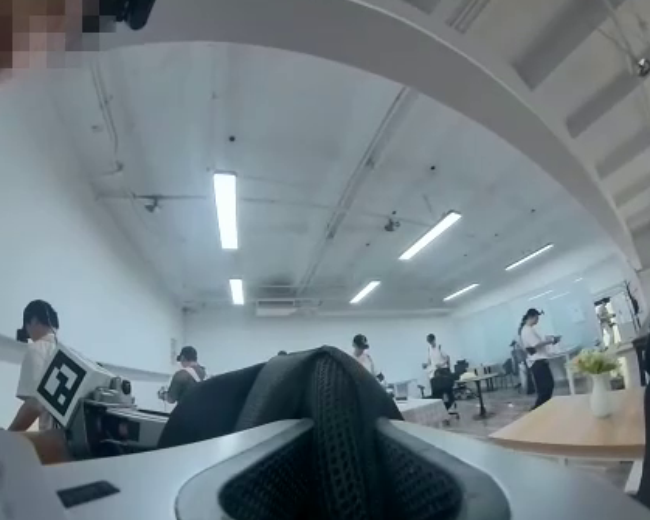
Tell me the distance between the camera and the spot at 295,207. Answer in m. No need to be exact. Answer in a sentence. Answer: The range from the camera to the spot at 295,207 is 3.5 metres.
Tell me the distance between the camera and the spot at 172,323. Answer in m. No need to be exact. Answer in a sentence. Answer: The range from the camera to the spot at 172,323 is 4.5 metres.
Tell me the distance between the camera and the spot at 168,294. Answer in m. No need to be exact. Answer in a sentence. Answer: The range from the camera to the spot at 168,294 is 4.4 metres.
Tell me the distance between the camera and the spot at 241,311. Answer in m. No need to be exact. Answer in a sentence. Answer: The range from the camera to the spot at 241,311 is 5.5 metres.
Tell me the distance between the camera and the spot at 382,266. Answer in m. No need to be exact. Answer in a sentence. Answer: The range from the camera to the spot at 382,266 is 5.7 metres.
